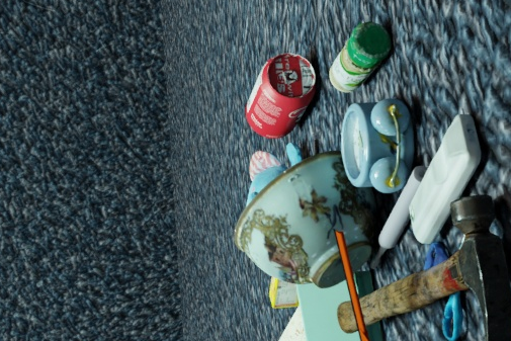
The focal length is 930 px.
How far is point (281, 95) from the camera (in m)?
1.196
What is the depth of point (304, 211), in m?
0.934
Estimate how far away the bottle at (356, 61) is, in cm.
96.0
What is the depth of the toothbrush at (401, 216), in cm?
91.8
